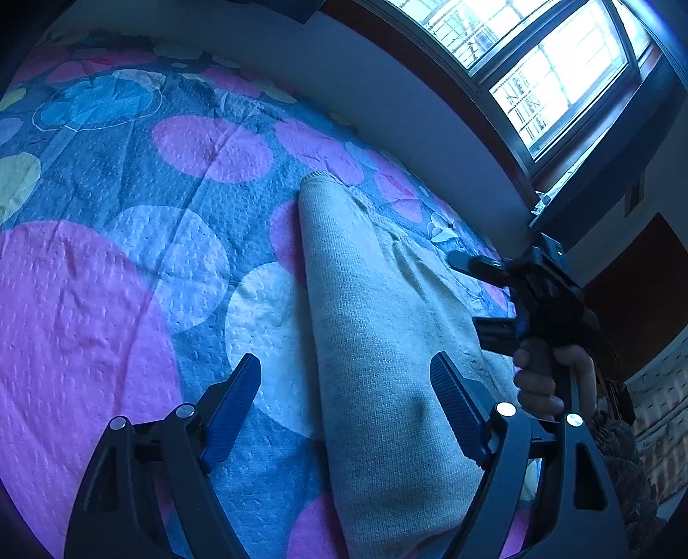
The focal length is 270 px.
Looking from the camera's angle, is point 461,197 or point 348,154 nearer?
point 348,154

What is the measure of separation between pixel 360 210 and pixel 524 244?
3.859 ft

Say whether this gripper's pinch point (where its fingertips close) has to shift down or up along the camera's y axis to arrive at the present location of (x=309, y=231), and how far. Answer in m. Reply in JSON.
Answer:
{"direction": "up", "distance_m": 0.077}

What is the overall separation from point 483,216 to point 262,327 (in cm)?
98.9

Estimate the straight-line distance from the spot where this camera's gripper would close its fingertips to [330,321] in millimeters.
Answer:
21

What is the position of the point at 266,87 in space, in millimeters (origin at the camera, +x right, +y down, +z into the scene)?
(-153, -394, 387)

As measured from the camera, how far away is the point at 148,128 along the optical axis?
0.519 ft

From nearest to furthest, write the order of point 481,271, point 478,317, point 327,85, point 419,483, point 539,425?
point 539,425 → point 419,483 → point 481,271 → point 478,317 → point 327,85

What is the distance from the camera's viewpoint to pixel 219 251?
144mm

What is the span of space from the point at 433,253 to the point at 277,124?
0.302m

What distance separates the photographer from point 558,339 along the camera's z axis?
0.584 feet

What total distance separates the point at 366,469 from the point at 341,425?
0.025m

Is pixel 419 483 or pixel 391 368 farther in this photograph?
pixel 391 368

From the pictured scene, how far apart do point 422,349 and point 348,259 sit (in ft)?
0.243

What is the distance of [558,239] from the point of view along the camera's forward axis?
858 millimetres

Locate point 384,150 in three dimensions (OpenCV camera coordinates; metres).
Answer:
(0.101, -0.356, 0.610)

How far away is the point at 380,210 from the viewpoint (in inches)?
13.78

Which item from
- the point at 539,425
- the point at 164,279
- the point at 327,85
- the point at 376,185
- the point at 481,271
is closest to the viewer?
the point at 539,425

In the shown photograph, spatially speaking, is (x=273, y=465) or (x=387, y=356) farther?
(x=387, y=356)

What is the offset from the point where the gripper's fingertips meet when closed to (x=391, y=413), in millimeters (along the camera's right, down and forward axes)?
(21, 22, -22)

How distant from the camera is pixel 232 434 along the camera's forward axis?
77 mm

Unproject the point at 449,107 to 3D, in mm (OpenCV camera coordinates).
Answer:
(285, -496, 557)

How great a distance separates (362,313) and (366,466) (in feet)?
0.261

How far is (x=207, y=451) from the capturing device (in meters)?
0.059

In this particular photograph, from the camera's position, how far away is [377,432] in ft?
0.339

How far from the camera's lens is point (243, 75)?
0.360 meters

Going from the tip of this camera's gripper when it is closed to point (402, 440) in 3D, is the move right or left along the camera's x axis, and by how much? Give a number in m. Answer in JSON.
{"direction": "right", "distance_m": 0.026}
